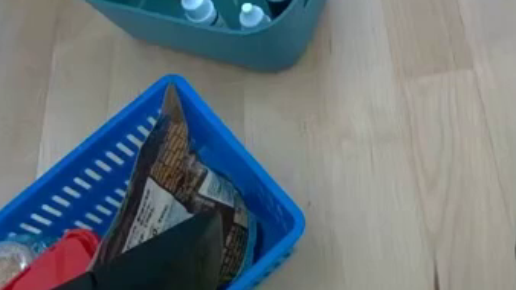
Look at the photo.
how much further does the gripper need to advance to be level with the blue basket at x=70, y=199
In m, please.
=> I'd say 0.141 m.
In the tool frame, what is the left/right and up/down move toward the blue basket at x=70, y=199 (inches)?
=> To center the blue basket at x=70, y=199 on the tool axis, the gripper moves 5.7 in left and 2.3 in down.
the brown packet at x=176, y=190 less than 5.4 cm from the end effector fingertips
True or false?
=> false
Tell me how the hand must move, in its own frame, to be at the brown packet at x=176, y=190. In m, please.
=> You'd move 0.072 m left, 0.032 m down and 0.093 m forward.
